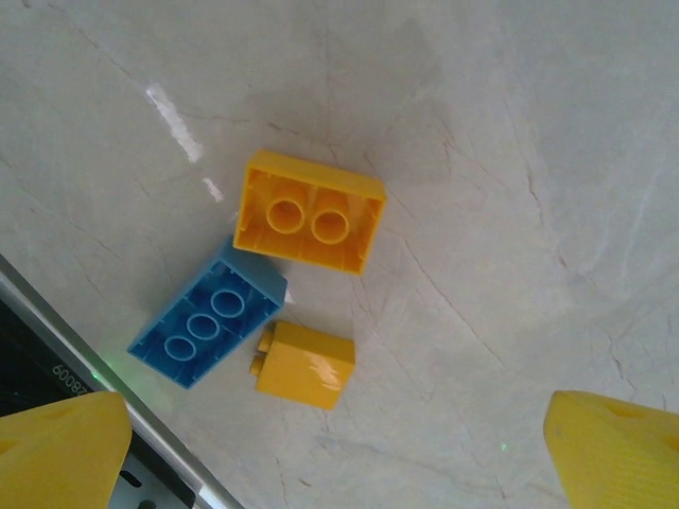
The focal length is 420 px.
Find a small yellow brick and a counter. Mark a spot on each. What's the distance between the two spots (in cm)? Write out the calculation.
Small yellow brick: pixel (306, 364), depth ~ 18.4 cm
Counter: pixel (509, 159), depth ~ 15.7 cm
Difference across the image ~ 11.5 cm
Depth difference = 18.4 - 15.7 = 2.7 cm
Total distance = sqrt(difference across the image**2 + depth difference**2) = sqrt(11.5**2 + 2.7**2) = 11.8 cm
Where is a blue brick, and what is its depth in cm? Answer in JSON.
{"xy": [207, 329], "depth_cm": 17.1}
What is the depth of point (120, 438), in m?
0.090
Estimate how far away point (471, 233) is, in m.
0.171
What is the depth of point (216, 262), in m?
0.152
